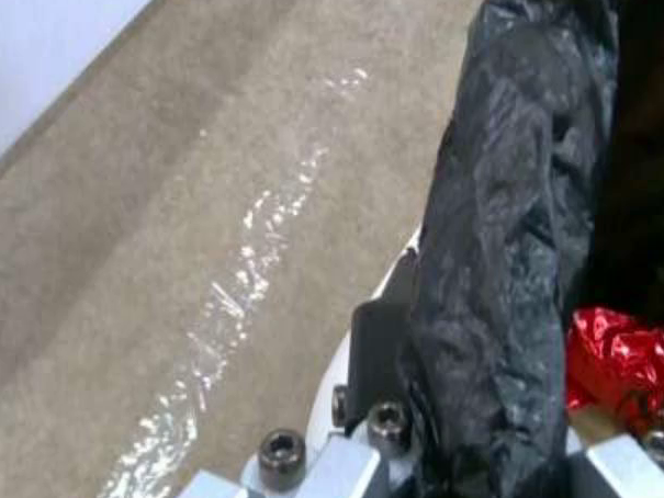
what depth is the point at [124, 180] at
Use cm. No need to be exact.
Answer:
approx. 59 cm
The point at [45, 10] and the point at [178, 119]: distance in cm? No need to be exact.
Answer:
approx. 14 cm
How much distance separates the camera from the point at [45, 10] in cm? No need to be exact.
Answer:
approx. 56 cm
If I'm looking through this camera, how far away is the point at [120, 1] in cm? No need to be exact.
Answer:
approx. 64 cm
Taking 28 cm as the threshold, is the point at [178, 119] beyond it from the camera? Return a boolean.
Answer:
true
Can you tell me whether the point at [349, 257] or the point at [394, 103] is closer to the camera?
Answer:
the point at [349, 257]
I'd like the distance from the camera to the point at [265, 295]. Use cm. No need to be exact.
Answer:
approx. 54 cm
